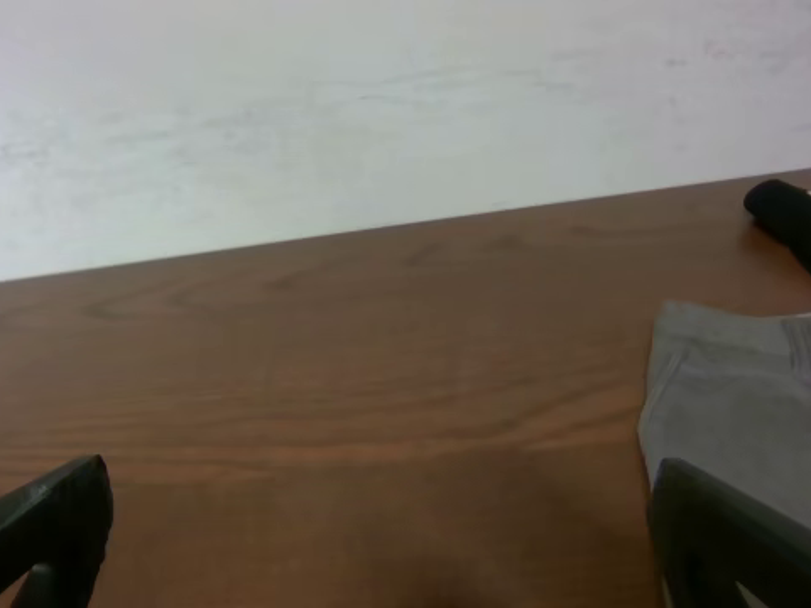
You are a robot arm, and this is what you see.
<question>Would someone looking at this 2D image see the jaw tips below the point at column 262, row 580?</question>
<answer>No.</answer>
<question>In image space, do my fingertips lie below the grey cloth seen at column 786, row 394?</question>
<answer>Yes.</answer>
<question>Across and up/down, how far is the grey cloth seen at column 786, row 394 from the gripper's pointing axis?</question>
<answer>234 mm to the right, then 107 mm down.</answer>
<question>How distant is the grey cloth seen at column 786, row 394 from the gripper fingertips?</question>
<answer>About 321 mm.</answer>
